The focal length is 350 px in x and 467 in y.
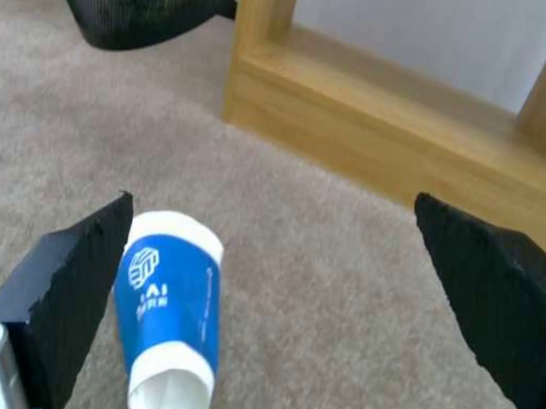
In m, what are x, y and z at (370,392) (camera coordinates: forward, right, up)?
(0.311, 0.085, -0.125)

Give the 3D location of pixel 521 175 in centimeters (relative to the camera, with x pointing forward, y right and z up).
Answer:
(53.4, 36.3, 3.2)

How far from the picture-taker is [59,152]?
41.4 cm

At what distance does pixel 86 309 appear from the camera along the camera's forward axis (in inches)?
3.35

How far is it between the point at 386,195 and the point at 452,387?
27.6 centimetres

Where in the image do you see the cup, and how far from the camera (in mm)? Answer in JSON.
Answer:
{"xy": [169, 308], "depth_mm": 229}

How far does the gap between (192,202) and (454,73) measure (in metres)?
0.96

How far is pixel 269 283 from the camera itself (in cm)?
36.7

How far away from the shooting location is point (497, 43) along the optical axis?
1.02 meters

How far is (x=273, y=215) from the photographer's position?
1.485ft

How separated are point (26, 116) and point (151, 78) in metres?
0.24

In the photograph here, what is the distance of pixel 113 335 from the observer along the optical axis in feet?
0.91

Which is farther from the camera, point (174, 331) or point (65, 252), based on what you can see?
point (174, 331)

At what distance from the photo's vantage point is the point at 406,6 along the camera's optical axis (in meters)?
1.05

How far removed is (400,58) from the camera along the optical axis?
1.10 m

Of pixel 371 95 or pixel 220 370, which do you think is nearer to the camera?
pixel 220 370

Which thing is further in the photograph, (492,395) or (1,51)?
(1,51)

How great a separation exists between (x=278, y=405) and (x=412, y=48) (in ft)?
3.35
